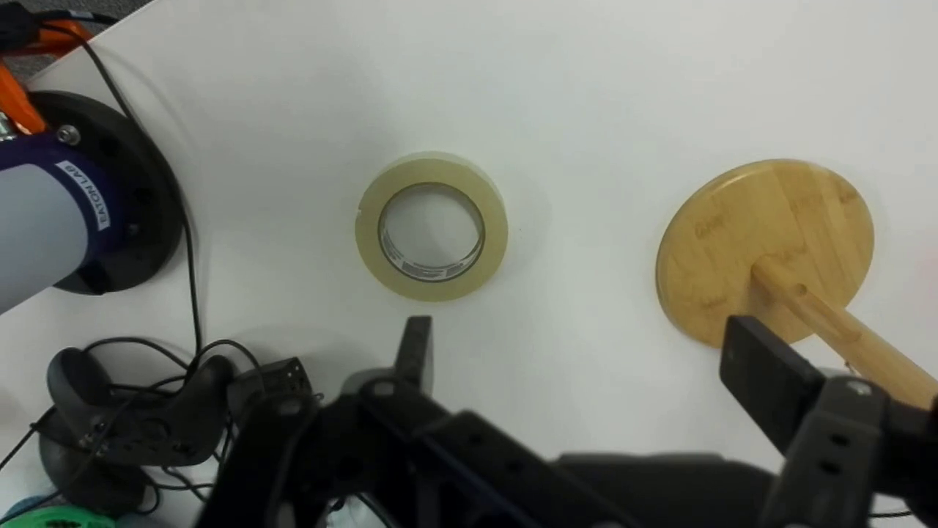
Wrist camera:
Teleop here, how wide is the tape at (425, 283) so I can set the jaws?

4.5 inches.

How far does the camera sit from the wooden stand at (766, 244)?

16.5 inches.

how far the tape at (425, 283) from the wooden stand at (766, 244)

10.6 inches.

